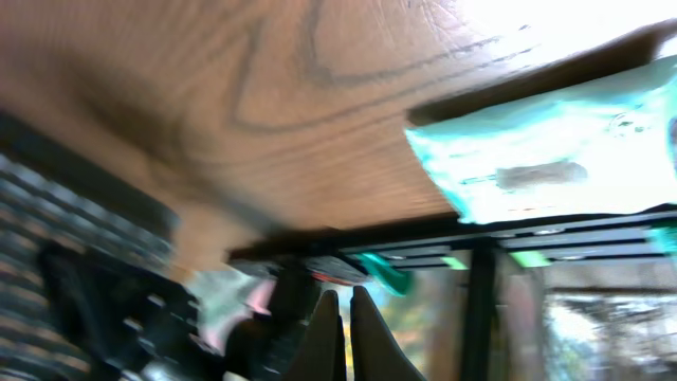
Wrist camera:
* **depth reading for the spot at <542, 160> (metres):** 0.165
* **which farther the spot at <275, 305> or the spot at <605, 114>:** spot at <275, 305>
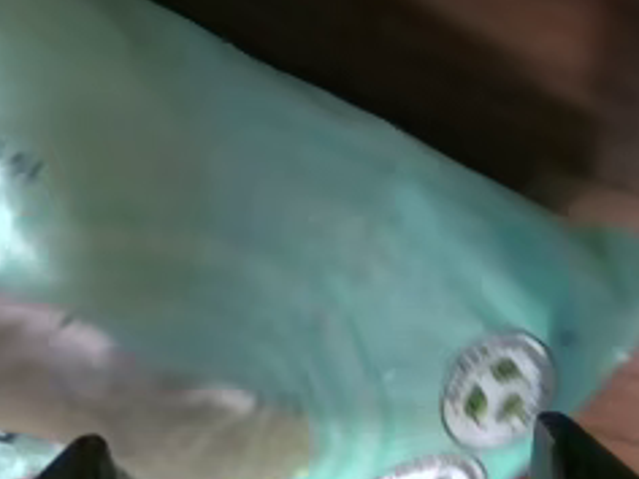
* **depth reading for the spot at <169, 69> (metres):** 0.078
* **which farther the spot at <182, 117> or the spot at <634, 328>:** spot at <634, 328>
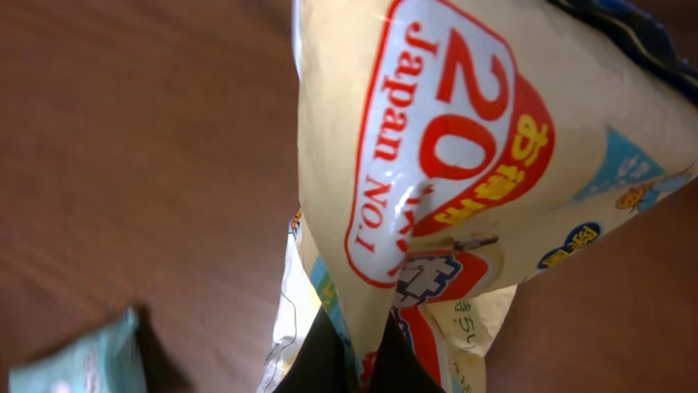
* **depth reading for the spot at <265, 290> (metres):** 0.226
* **which farther the spot at <375, 284> or the spot at <79, 161>:** spot at <79, 161>
